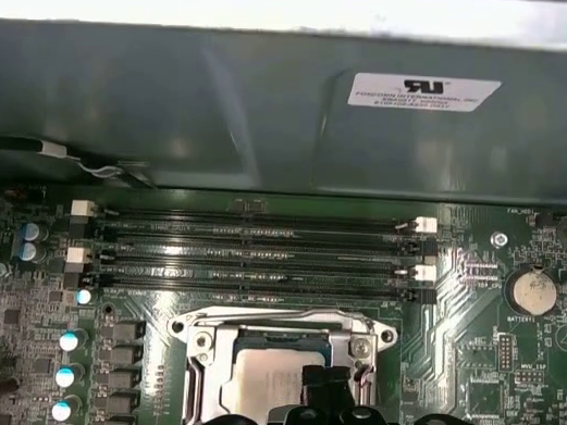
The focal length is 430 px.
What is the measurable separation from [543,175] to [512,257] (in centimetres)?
5.5

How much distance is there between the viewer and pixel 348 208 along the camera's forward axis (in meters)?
0.20

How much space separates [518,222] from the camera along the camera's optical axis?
0.656ft

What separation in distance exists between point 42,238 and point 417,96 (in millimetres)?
177

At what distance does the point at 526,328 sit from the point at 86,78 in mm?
201

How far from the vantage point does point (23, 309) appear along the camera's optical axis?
0.20m

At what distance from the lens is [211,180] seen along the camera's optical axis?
196mm

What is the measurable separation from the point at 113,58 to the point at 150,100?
2.3 cm

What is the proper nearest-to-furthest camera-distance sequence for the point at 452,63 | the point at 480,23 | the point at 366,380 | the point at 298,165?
the point at 480,23, the point at 452,63, the point at 298,165, the point at 366,380

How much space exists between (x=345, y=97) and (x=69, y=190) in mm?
156

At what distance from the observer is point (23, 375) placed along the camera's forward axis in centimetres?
19.1

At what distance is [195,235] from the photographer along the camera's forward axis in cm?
19.8

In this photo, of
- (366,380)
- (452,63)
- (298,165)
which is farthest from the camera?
(366,380)

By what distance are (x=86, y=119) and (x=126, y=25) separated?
0.278 feet

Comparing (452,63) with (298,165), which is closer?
(452,63)

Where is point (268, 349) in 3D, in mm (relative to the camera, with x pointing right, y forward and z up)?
(-6, 185, -59)

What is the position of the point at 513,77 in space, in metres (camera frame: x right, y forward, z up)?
(0.045, 0.083, 0.027)

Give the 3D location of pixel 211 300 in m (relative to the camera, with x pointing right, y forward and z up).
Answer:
(-0.032, 0.195, -0.040)

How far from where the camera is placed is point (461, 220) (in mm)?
200

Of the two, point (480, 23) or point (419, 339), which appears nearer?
point (480, 23)

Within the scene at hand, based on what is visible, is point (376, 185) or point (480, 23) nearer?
point (480, 23)

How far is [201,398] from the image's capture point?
185mm

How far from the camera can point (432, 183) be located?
0.575 feet
